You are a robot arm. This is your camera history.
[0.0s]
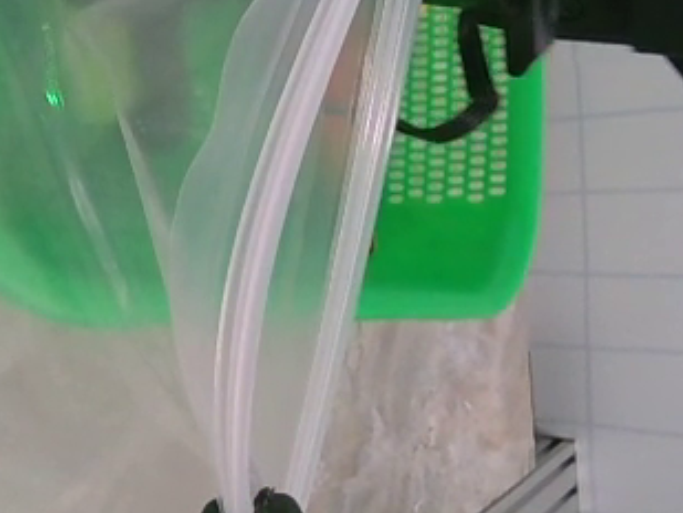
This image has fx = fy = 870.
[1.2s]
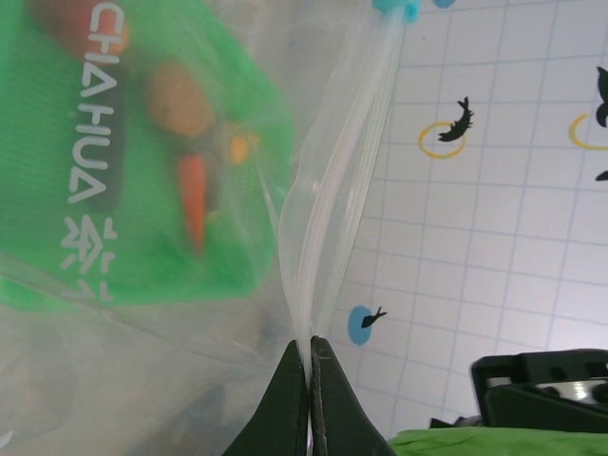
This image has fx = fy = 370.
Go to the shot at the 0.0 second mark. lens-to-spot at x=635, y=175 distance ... 74 centimeters.
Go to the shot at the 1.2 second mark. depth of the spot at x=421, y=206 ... 70 centimeters.
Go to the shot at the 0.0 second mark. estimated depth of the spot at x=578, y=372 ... 80 centimeters.
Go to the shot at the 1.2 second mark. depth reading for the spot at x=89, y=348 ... 37 centimeters.
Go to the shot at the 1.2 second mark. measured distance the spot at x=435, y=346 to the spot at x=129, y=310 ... 57 centimeters.
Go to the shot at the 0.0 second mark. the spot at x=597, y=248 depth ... 77 centimeters.
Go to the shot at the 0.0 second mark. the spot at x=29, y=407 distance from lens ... 35 centimeters.
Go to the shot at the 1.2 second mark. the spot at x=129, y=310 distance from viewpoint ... 38 centimeters.
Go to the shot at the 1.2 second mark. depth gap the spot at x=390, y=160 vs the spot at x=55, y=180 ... 40 centimeters.
